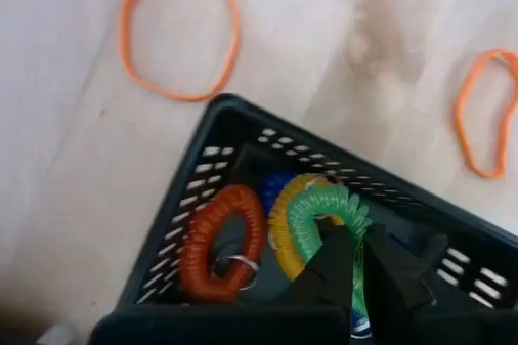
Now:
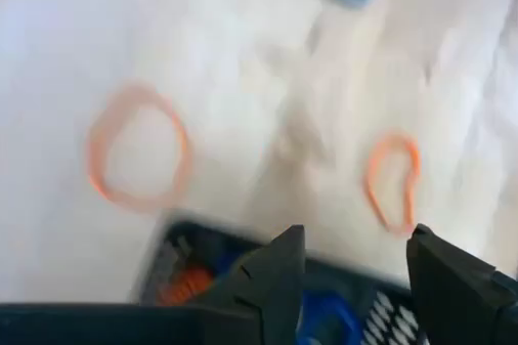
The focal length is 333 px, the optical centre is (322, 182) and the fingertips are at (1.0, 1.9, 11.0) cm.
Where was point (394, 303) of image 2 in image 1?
[472, 258]
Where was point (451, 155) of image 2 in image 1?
out of view
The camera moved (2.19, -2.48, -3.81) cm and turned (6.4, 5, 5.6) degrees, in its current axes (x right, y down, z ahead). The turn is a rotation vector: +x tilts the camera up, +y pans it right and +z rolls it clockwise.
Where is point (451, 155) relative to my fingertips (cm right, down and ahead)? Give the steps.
In image 1: out of view, so can't triangulate
Estimated depth ≈ 24.1 cm
Right of the camera ≈ 9.5 cm
Down from the camera ≈ -2.0 cm
Offset = (right, down, depth) − fingertips = (9.5, -2.0, 24.1) − (1.0, 1.9, 11.0) = (8.5, -3.9, 13.1) cm
Between the fingers? no
